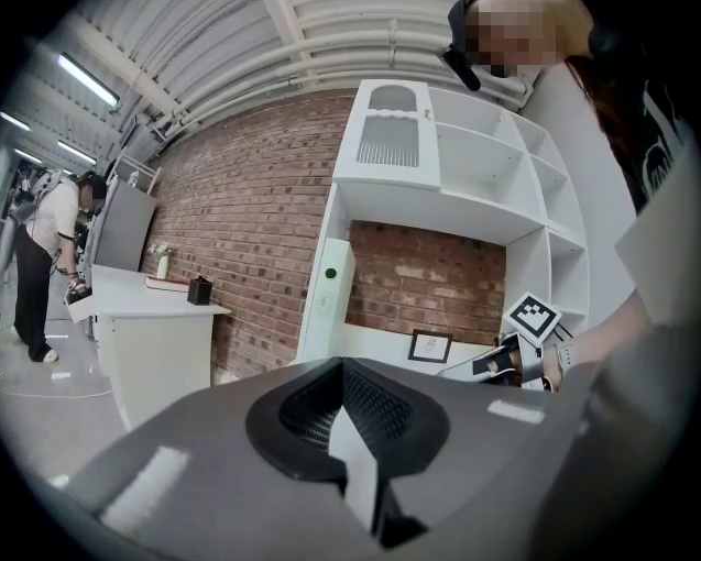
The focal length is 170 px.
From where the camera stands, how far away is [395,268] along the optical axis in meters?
0.69

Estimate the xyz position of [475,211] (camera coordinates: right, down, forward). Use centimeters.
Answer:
(38.9, -21.1, 42.2)

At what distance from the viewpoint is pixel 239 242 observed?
0.82 metres

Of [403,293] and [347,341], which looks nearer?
[347,341]

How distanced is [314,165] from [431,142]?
2.155ft

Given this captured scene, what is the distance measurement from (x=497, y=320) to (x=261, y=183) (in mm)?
1463

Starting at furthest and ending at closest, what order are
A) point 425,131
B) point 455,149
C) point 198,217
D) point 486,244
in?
point 198,217, point 486,244, point 455,149, point 425,131

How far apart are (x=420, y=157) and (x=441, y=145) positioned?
274 millimetres

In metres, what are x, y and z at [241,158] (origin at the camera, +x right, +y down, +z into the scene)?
(-0.798, -0.897, 0.915)

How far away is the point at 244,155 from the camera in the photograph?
914mm

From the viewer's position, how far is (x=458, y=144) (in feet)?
1.55

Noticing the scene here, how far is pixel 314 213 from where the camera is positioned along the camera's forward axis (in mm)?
775

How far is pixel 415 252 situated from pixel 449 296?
24.0 centimetres

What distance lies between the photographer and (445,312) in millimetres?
646

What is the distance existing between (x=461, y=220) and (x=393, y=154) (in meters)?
0.32

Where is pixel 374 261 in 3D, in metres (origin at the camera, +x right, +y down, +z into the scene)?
(0.105, -0.083, 0.709)

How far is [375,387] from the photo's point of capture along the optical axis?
76 millimetres

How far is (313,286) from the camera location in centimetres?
39.5

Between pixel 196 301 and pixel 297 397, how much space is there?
916mm

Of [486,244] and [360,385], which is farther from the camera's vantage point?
[486,244]

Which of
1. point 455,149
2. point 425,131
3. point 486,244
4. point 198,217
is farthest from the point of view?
point 198,217

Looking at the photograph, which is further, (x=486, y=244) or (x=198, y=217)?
(x=198, y=217)

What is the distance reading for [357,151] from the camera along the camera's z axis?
0.42 meters
